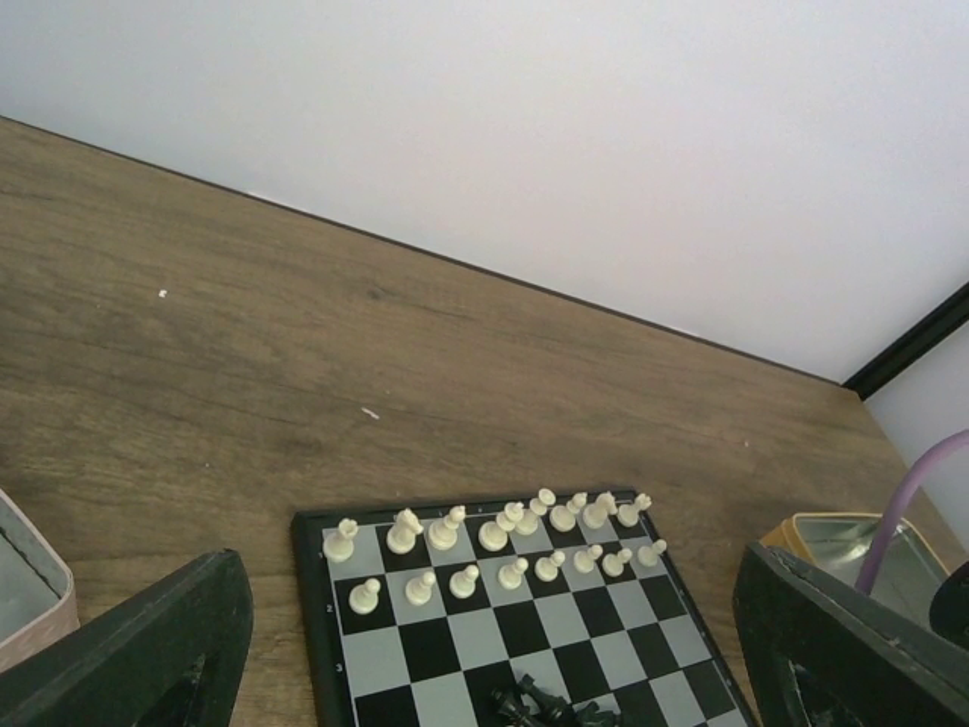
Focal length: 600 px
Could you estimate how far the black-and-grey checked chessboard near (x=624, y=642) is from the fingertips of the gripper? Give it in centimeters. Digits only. 34.3
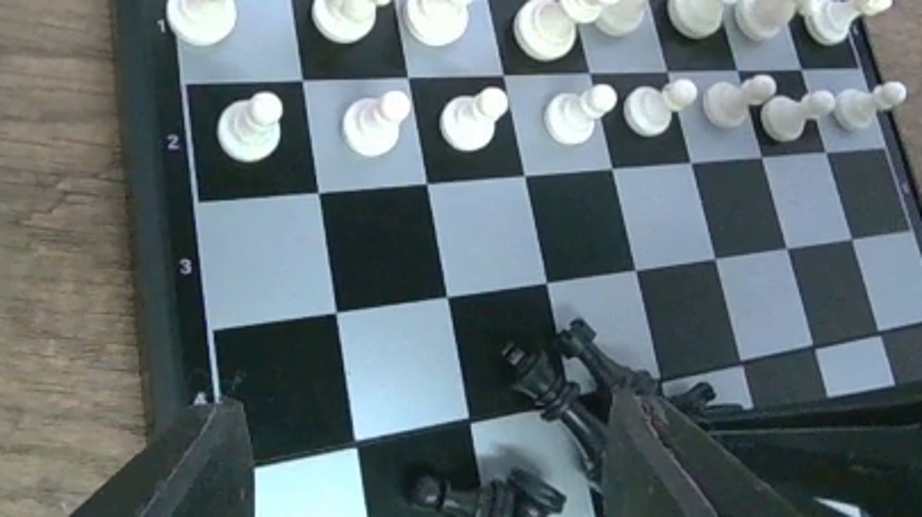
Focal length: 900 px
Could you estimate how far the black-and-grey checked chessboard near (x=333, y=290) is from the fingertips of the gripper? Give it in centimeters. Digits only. 13.6
